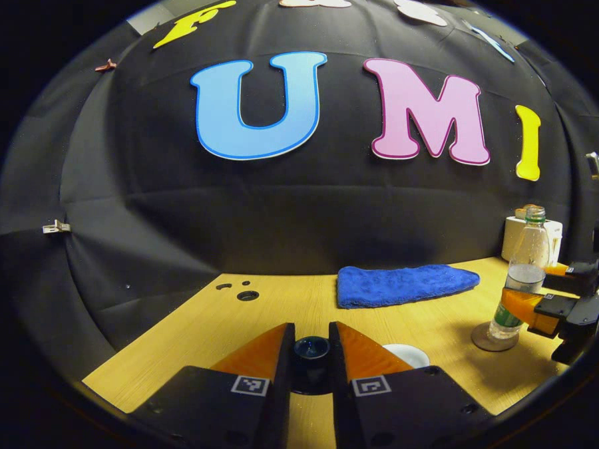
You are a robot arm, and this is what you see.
Q: Of the two, pixel (291, 308) and pixel (172, 255), which is closest to the camera?
A) pixel (291, 308) B) pixel (172, 255)
A: A) pixel (291, 308)
Q: distance pixel (291, 308) and pixel (291, 122)
A) 28 cm B) 44 cm
A: B) 44 cm
Q: What distance is pixel (291, 122) from the camera at?
A) 60 cm B) 95 cm C) 25 cm D) 38 cm
A: D) 38 cm
Q: Camera distance of pixel (138, 152)?
A) 447 cm B) 93 cm C) 203 cm D) 42 cm
A: D) 42 cm
